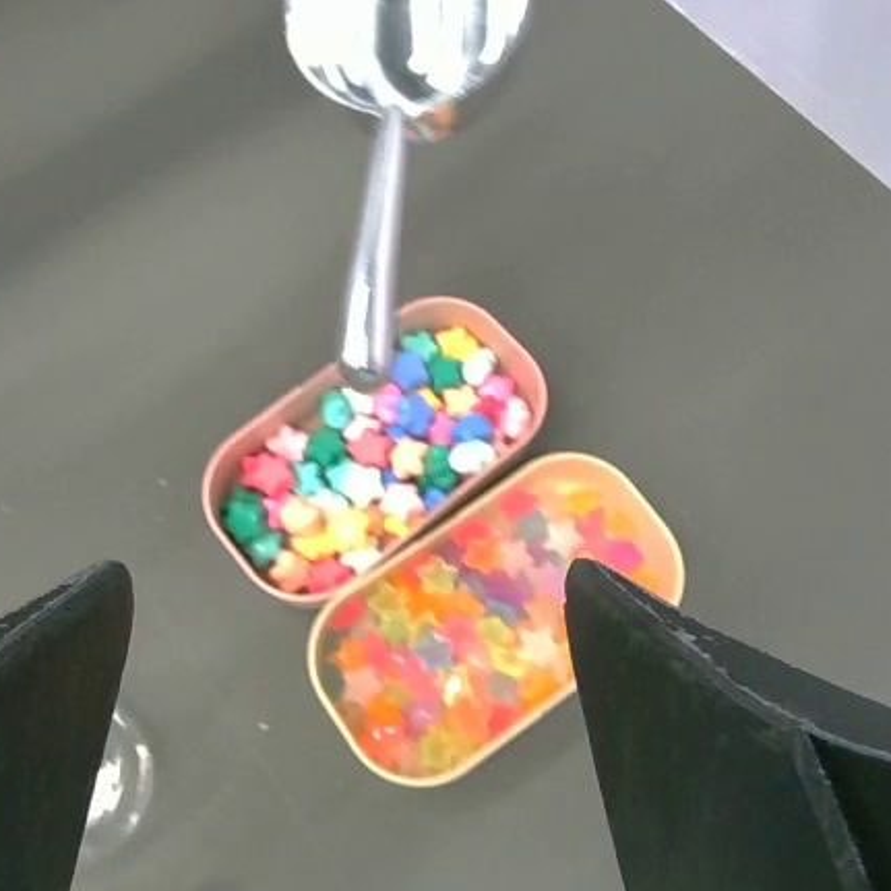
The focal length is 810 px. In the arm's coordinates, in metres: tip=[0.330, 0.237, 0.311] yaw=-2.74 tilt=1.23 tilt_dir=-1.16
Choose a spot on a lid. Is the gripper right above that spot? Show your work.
Lid: pixel (439, 658)
Spot straight below the gripper: (361, 700)
Error right in the image ≈ 0.039 m
Error up in the image ≈ 0.019 m
Image right, in the arm's axes = (cos(yaw), sin(yaw)) = (cos(-2.74), sin(-2.74)) = (-0.920, -0.391)
Image up, in the arm's axes = (-sin(yaw), cos(yaw)) = (0.391, -0.920)
Move = error right × image right + error up × image up = 0.039 × (-0.920, -0.391) + 0.019 × (0.391, -0.920) = (-0.028, -0.033) m
Goal = tip + move = (0.330, 0.237) + (-0.028, -0.033) = (0.302, 0.204) m
Distance to move = √((-0.028)² + (-0.033)²) = 0.043 m
Lined up (within 0.02 m)? 0.043 ≥ 0.02, so no
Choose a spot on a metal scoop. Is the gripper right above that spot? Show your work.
Metal scoop: pixel (402, 42)
Spot straight below the gripper: (361, 700)
Error right in the image ≈ 0.010 m
Error up in the image ≈ 0.123 m
Image right, in the arm's axes = (cos(yaw), sin(yaw)) = (cos(-2.74), sin(-2.74)) = (-0.920, -0.391)
Image up, in the arm's axes = (-sin(yaw), cos(yaw)) = (0.391, -0.920)
Move = error right × image right + error up × image up = 0.010 × (-0.920, -0.391) + 0.123 × (0.391, -0.920) = (0.039, -0.117) m
Goal = tip + move = (0.330, 0.237) + (0.039, -0.117) = (0.369, 0.120) m
Distance to move = √(0.039² + (-0.117)²) = 0.123 m
Lined up (within 0.02 m)? 0.123 ≥ 0.02, so no
